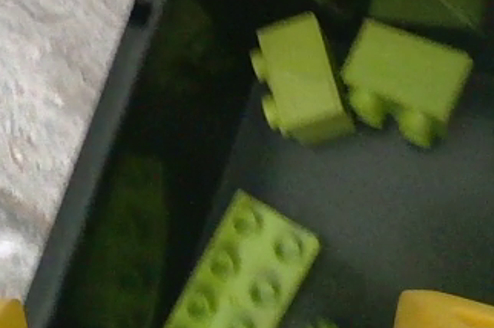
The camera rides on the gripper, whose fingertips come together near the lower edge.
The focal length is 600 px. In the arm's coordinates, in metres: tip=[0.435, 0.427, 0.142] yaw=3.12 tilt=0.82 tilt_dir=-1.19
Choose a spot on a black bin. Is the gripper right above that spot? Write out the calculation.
Black bin: pixel (448, 219)
Spot straight below the gripper: (345, 298)
Error right in the image ≈ 0.034 m
Error up in the image ≈ 0.023 m
Image right, in the arm's axes = (cos(yaw), sin(yaw)) = (cos(3.12), sin(3.12)) = (-1.000, 0.022)
Image up, in the arm's axes = (-sin(yaw), cos(yaw)) = (-0.022, -1.000)
Move = error right × image right + error up × image up = 0.034 × (-1.000, 0.022) + 0.023 × (-0.022, -1.000) = (-0.035, -0.022) m
New position = tip + move = (0.435, 0.427) + (-0.035, -0.022) = (0.400, 0.405) m
Distance to move = √((-0.035)² + (-0.022)²) = 0.041 m
Lined up (within 0.02 m)? 0.041 ≥ 0.02, so no
